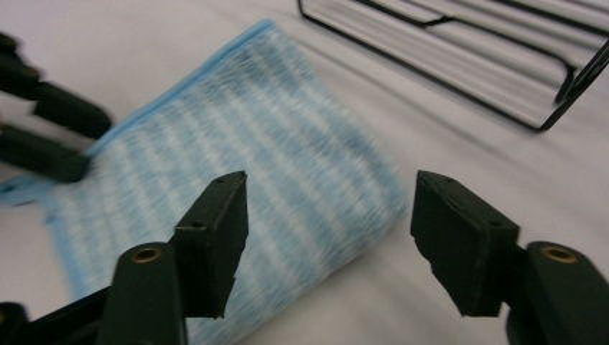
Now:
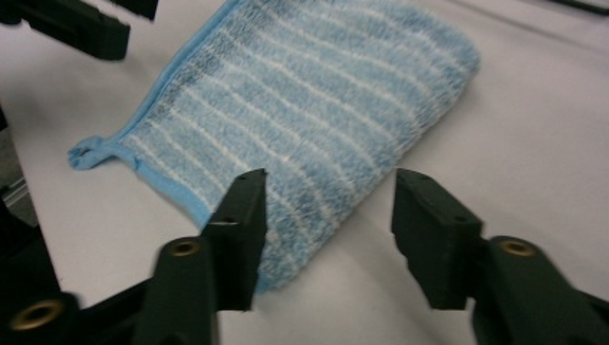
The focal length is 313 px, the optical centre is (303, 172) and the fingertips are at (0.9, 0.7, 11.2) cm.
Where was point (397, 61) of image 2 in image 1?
[324, 188]
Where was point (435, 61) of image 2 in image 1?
[364, 195]
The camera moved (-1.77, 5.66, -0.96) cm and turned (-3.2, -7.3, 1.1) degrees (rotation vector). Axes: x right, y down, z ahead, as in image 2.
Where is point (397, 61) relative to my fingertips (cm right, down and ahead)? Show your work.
Same point in image 1: (324, 188)
Lens distortion: small
Without the rotation = (324, 188) rotated by (3.2, 7.3, -1.1) degrees = (365, 170)
Parallax in y = 170 - 61 = 109 px
Pixels from centre = 170 - 172 = -2 px
Depth = (focal length × move down - pixels from centre × move ahead) / parallax = (313 × 5.66 - (-2) × (-0.96)) / 109 = (1771.58 - 1.92) / 109 = 1769.66 / 109 = 16.2 cm
Right of the camera = (x - centre x) × depth / focal length = (397 - 303) × 16.2 / 313 = 4.9 cm
Down from the camera = (y - centre y) × depth / focal length = (61 - 172) × 16.2 / 313 = -5.7 cm
From the fingertips = (right, down, depth) - fingertips = (4.9, -5.7, 16.2) - (0.9, 0.7, 11.2) = (4.0, -6.4, 5.0) cm
Would closing now pinch that exact spot? no
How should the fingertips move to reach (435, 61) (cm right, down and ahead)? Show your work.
Same point in image 1: (364, 195)
Lens distortion: small
Without the rotation = (364, 195) rotated by (3.2, 7.3, -1.1) degrees = (407, 176)
Parallax in y = 176 - 61 = 115 px
Pixels from centre = 176 - 172 = 4 px
Depth = (focal length × move down - pixels from centre × move ahead) / parallax = (313 × 5.66 - 4 × (-0.96)) / 115 = (1771.58 - (-3.84)) / 115 = 1775.42 / 115 = 15.4 cm
Right of the camera = (x - centre x) × depth / focal length = (435 - 303) × 15.4 / 313 = 6.5 cm
Down from the camera = (y - centre y) × depth / focal length = (61 - 172) × 15.4 / 313 = -5.5 cm
From the fingertips = (right, down, depth) - fingertips = (6.5, -5.5, 15.4) - (0.9, 0.7, 11.2) = (5.6, -6.2, 4.2) cm
Would closing now pinch that exact spot? no
